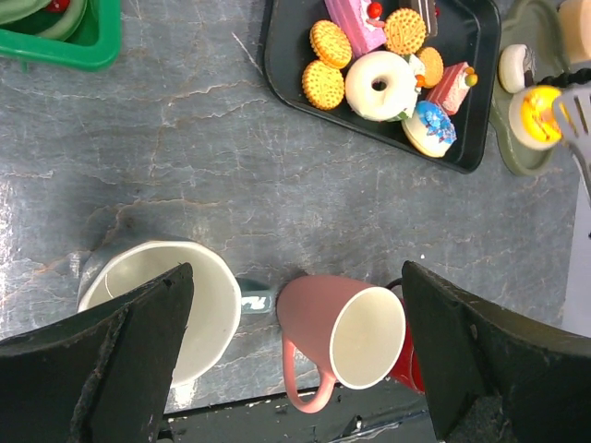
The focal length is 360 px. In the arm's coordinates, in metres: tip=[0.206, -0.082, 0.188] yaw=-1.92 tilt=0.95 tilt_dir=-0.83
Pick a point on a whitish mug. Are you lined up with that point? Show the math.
Whitish mug: pixel (211, 318)
Spot straight below the gripper: (180, 235)
Offset right in the image ≈ -0.008 m (as if seen from straight overhead; perspective puts the point's pixel right of the landing spot)
Offset up in the image ≈ -0.043 m
Image right, in the arm's axes = (cos(yaw), sin(yaw)) = (cos(-1.92), sin(-1.92)) = (-0.342, -0.940)
Image up, in the arm's axes = (-sin(yaw), cos(yaw)) = (0.940, -0.342)
Move = offset right × image right + offset up × image up = -0.008 × (-0.342, -0.940) + (-0.043) × (0.940, -0.342) = (-0.038, 0.022) m
New position = tip + move = (0.206, -0.082) + (-0.038, 0.022) = (0.168, -0.060) m
Length of the move = √((-0.038)² + 0.022²) = 0.044 m
Lined up (within 0.02 m)? 0.044 ≥ 0.02, so no
